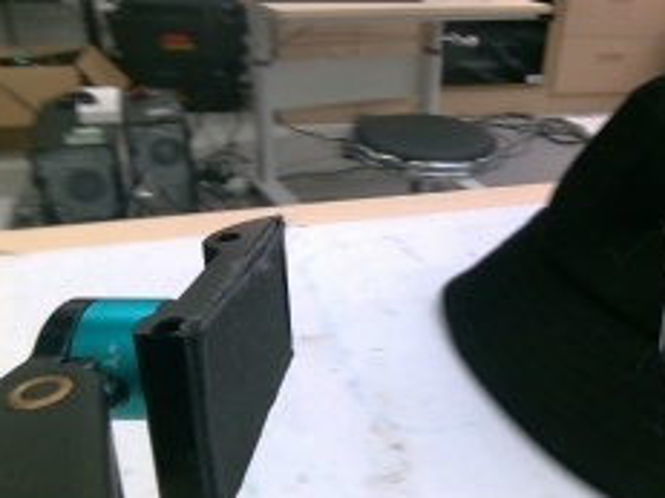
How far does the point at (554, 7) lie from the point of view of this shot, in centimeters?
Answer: Roughly 268.1 cm.
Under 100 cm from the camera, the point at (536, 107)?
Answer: No.
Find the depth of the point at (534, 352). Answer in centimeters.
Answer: Somewhere near 28.1 cm.
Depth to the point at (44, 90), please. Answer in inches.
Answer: Approximately 89.2 in.
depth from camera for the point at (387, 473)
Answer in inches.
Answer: 9.8 in or so.
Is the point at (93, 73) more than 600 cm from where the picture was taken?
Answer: No.
